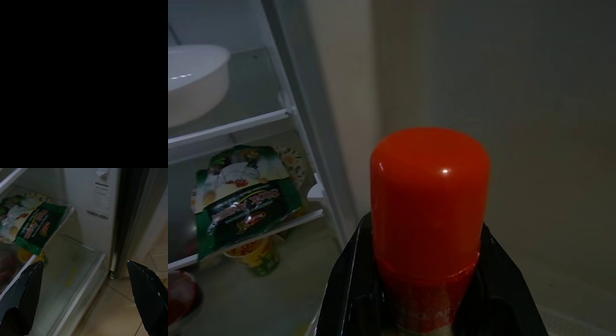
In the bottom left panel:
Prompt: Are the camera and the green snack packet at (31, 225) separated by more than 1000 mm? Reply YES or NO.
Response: NO

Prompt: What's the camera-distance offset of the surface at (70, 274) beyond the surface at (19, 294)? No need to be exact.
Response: Around 605 mm

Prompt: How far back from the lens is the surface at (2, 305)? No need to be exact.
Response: Around 64 mm

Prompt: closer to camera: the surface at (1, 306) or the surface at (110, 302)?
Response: The surface at (1, 306)

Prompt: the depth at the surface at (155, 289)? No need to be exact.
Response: Around 75 mm

